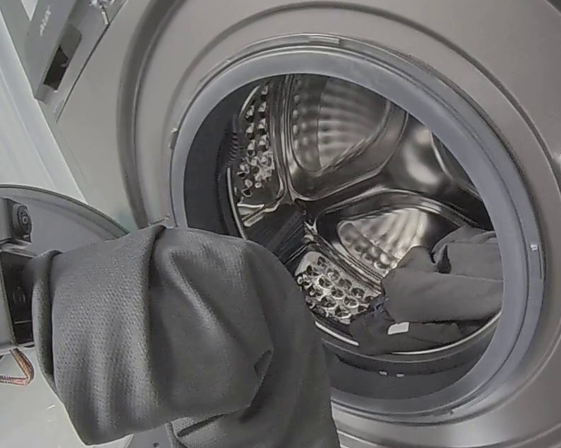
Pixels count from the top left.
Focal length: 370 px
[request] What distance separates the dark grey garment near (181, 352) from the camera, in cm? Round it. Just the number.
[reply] 15
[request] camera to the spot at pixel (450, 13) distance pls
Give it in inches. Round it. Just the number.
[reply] 6
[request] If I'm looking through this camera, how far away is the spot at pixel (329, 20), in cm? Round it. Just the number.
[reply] 19
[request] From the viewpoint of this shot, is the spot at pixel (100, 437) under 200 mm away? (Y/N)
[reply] Y.
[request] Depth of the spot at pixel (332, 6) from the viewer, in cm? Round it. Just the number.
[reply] 19
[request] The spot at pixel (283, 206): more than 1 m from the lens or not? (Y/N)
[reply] N.
